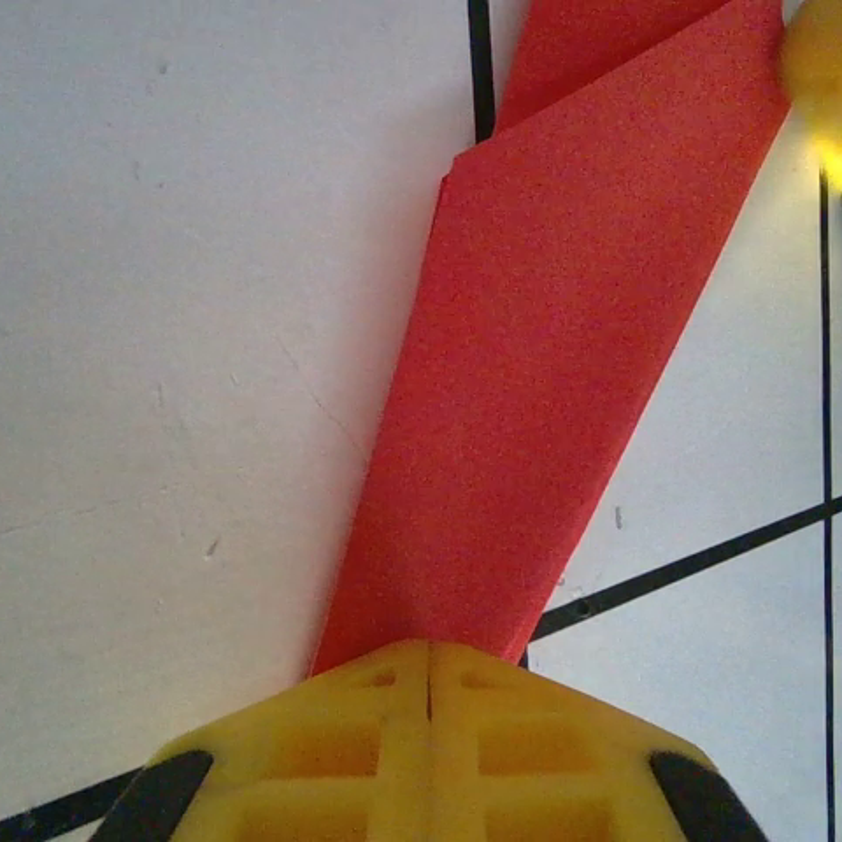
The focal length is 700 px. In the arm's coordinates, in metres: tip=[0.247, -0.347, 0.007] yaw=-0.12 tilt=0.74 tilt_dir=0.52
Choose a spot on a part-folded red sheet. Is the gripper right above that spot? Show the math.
Part-folded red sheet: pixel (581, 227)
Going straight down, the gripper lands at: (410, 672)
Gap right in the image ≈ 0.030 m
Gap up in the image ≈ 0.064 m
Image right, in the arm's axes = (cos(yaw), sin(yaw)) = (cos(-0.12), sin(-0.12)) = (0.993, -0.120)
Image up, in the arm's axes = (-sin(yaw), cos(yaw)) = (0.120, 0.993)
Move = gap right · image right + gap up · image up = 0.030 · (0.993, -0.120) + 0.064 · (0.120, 0.993) = (0.037, 0.060) m
Target = tip + move = (0.247, -0.347) + (0.037, 0.060) = (0.284, -0.287) m
Length of the move = √(0.037² + 0.060²) = 0.070 m
Lined up (within 0.02 m)? 0.070 ≥ 0.02, so no
